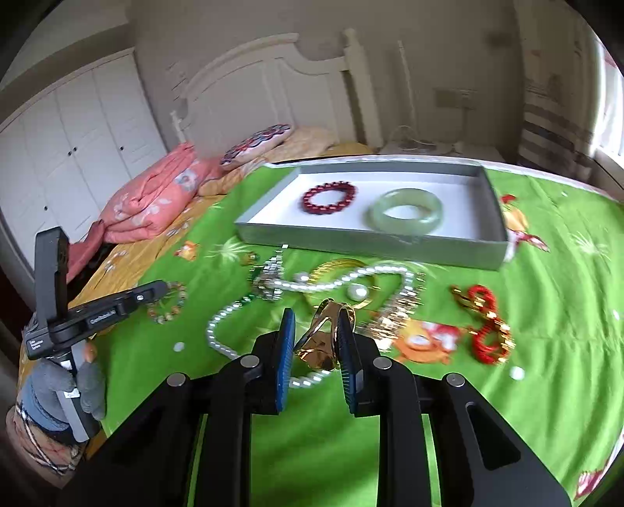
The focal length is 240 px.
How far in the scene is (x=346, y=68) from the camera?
0.789m

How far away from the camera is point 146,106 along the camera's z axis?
4.892 ft

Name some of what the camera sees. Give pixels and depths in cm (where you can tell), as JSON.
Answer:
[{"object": "pale green bangle", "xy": [406, 211]}, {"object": "dark red bead bracelet", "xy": [330, 197]}, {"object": "grey tray", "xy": [363, 241], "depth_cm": 21.2}, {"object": "pearl necklace", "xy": [277, 287]}, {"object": "gold bangle", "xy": [326, 339]}]

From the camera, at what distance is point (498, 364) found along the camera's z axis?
111 mm

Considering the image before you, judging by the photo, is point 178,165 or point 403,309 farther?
point 178,165

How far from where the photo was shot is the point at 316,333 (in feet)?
0.391

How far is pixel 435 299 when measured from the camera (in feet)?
0.547

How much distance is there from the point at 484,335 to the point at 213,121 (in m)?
1.729

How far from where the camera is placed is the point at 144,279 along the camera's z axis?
1.003 feet

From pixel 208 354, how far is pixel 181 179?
1.103 metres

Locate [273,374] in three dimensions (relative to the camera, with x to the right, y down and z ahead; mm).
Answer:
(-14, 39, 73)

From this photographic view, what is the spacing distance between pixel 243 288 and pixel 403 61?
0.976 m

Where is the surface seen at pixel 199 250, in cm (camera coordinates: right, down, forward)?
(-16.4, -1.0, 31.7)

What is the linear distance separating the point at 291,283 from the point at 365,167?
229mm

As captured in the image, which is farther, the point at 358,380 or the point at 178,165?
the point at 178,165

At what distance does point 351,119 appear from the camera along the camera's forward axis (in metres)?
0.967

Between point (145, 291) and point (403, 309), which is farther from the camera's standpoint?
point (145, 291)

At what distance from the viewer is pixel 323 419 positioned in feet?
0.403
